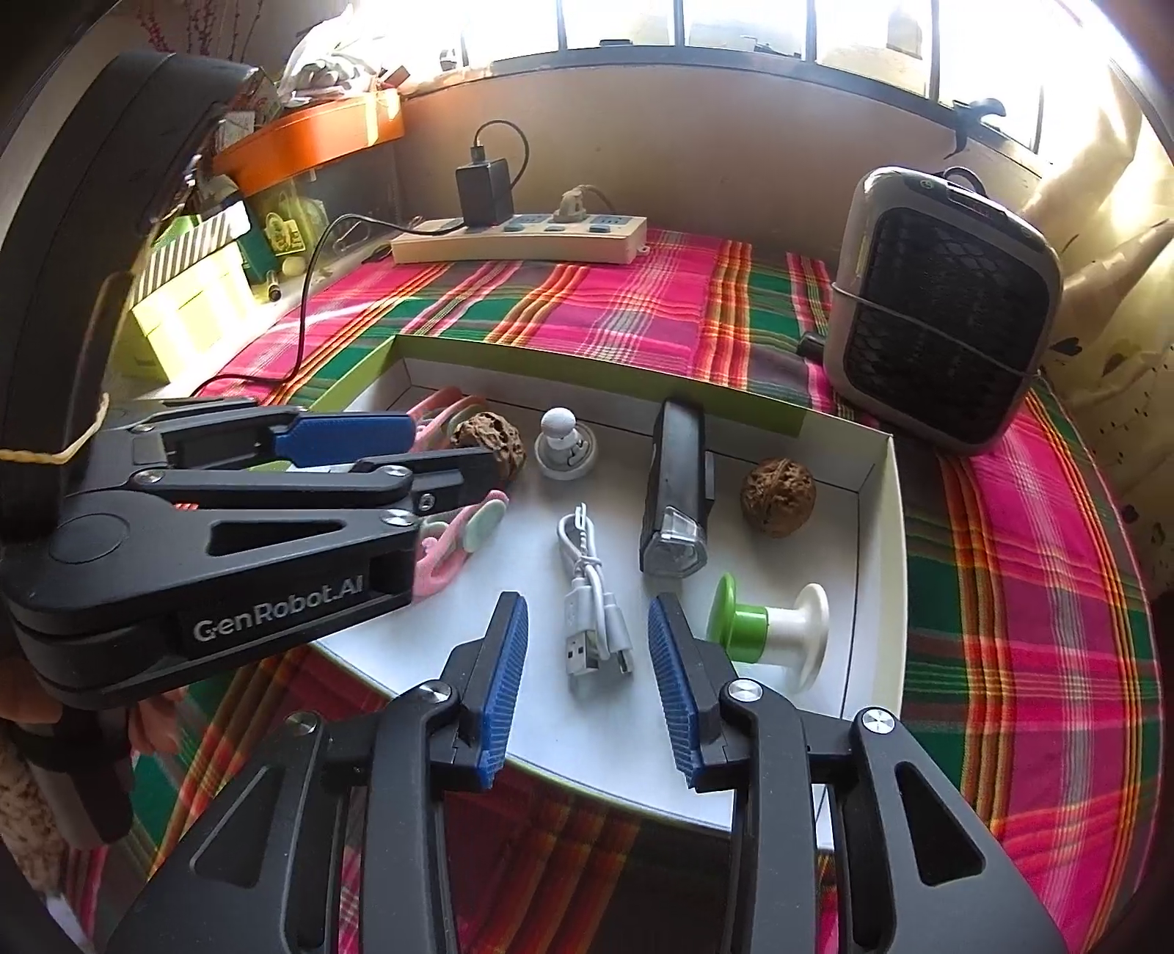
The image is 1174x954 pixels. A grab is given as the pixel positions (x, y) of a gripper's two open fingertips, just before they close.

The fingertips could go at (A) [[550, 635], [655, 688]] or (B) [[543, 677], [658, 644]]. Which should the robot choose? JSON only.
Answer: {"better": "B", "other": "slips"}

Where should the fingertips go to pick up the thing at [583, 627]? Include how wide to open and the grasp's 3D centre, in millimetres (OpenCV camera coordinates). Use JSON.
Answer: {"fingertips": [[562, 507], [614, 694]], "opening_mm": 75, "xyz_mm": [0, 33, 149]}

